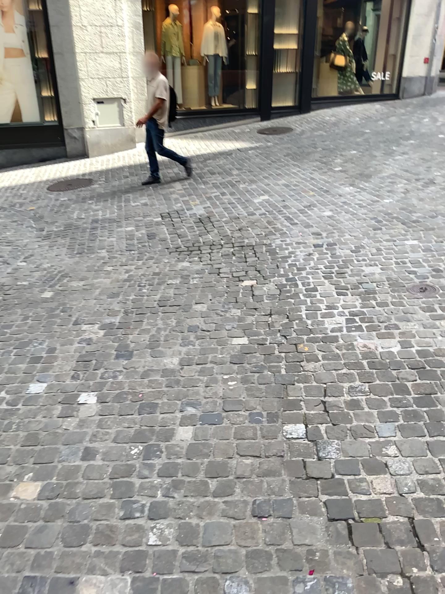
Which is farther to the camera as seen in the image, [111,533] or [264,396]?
[264,396]

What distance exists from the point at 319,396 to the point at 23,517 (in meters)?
1.39

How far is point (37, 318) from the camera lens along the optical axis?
3576 millimetres

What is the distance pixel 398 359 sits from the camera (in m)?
2.65

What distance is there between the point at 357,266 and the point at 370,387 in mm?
1636

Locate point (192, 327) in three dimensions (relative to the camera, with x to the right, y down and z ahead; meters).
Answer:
(-0.19, 0.24, 3.20)

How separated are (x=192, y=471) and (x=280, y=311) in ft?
5.01

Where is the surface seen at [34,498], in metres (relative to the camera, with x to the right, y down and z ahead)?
(-0.73, 0.82, 1.93)

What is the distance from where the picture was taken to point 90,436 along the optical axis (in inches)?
89.0

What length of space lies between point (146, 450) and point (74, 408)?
54 centimetres

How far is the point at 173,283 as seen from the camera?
156 inches

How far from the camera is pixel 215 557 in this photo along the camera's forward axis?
5.41 feet

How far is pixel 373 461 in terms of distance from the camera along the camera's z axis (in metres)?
1.98

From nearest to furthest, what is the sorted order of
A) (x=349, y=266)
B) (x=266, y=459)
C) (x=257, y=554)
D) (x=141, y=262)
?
1. (x=257, y=554)
2. (x=266, y=459)
3. (x=349, y=266)
4. (x=141, y=262)

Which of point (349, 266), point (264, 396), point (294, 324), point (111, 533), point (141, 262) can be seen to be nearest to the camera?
point (111, 533)

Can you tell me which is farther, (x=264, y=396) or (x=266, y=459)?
(x=264, y=396)

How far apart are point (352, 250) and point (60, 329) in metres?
2.47

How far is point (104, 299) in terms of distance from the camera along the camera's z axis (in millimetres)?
3770

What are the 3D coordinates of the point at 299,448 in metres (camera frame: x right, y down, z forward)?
(0.33, 0.67, 2.09)

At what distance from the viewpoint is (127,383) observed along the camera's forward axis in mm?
2664

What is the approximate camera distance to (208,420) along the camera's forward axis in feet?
7.60

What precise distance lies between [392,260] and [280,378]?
1.86 metres

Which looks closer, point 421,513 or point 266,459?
point 421,513
